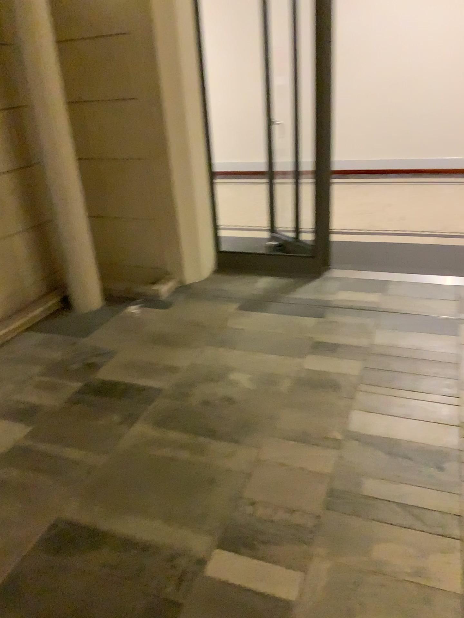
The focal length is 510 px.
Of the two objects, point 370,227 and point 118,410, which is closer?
point 118,410

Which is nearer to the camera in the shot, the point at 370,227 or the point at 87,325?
the point at 87,325

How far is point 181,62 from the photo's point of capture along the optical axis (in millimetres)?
3352

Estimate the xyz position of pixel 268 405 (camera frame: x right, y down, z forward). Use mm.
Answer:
(174, 482, 2398)

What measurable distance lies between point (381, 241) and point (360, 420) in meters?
2.58

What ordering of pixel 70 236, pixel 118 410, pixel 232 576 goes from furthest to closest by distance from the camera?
pixel 70 236
pixel 118 410
pixel 232 576

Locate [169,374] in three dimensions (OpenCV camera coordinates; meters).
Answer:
(-0.32, 0.38, 2.70)

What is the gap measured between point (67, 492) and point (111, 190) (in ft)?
7.96

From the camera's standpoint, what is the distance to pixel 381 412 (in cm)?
228

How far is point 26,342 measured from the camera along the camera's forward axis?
10.4 feet

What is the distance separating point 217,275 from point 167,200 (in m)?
0.70

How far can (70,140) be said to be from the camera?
3.68 metres

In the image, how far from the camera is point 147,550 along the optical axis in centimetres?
169

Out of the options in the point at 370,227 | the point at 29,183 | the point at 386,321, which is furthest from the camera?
the point at 370,227

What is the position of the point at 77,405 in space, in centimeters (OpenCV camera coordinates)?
(-75, 50, 250)

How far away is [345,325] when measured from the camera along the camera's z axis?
10.1 feet

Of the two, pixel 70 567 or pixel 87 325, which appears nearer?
pixel 70 567

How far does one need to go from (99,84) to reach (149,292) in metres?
1.46

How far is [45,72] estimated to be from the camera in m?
2.97

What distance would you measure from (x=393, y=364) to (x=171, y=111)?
2.16 m

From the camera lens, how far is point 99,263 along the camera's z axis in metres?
4.08

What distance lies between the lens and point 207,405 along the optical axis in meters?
2.43

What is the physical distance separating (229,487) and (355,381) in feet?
2.97
